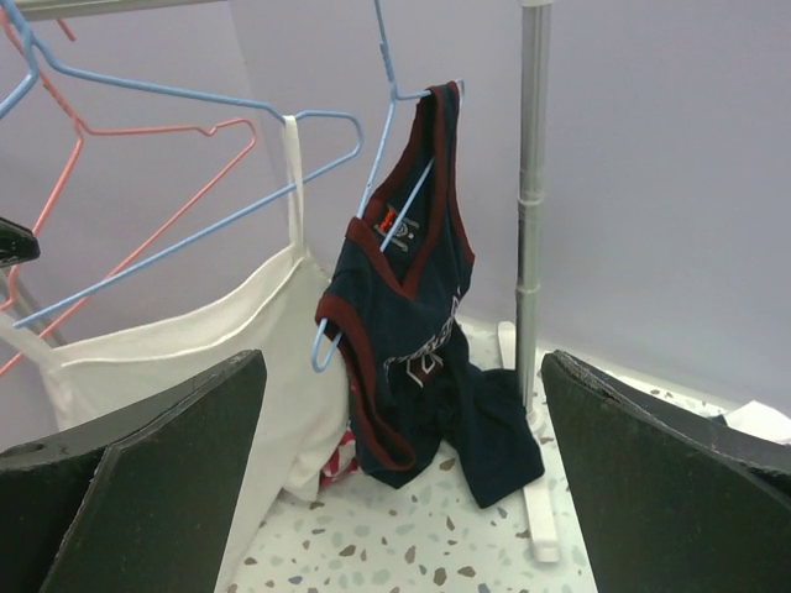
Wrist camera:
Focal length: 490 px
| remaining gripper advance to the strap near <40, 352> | 82 millimeters |
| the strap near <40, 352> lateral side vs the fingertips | Left |
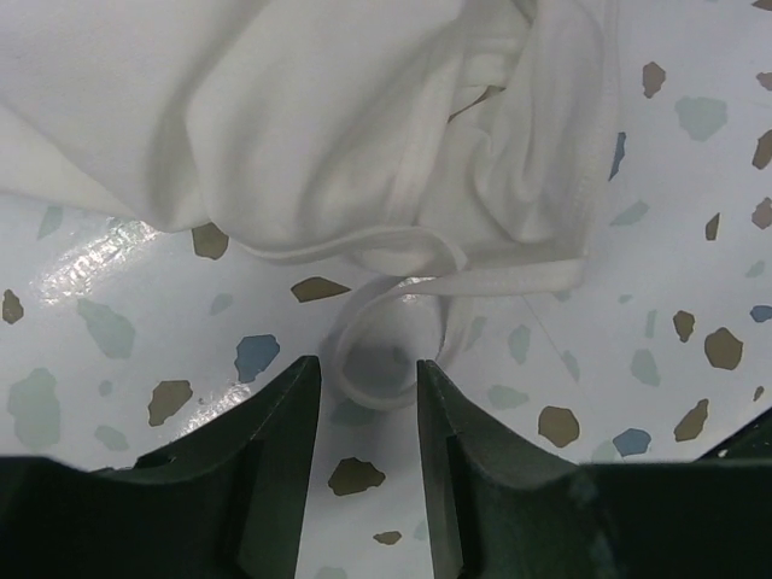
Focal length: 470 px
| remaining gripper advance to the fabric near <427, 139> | 32 millimeters |
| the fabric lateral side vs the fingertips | Right |
